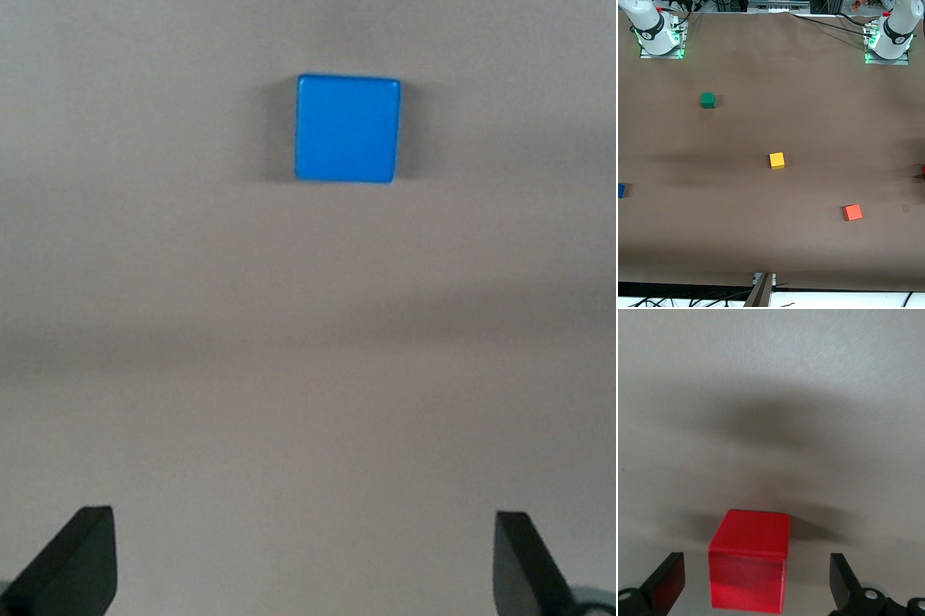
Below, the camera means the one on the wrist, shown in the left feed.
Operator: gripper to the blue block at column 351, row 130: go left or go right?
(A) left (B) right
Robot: (B) right
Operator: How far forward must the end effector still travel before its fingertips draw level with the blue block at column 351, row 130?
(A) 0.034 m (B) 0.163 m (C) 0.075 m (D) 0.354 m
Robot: (B) 0.163 m
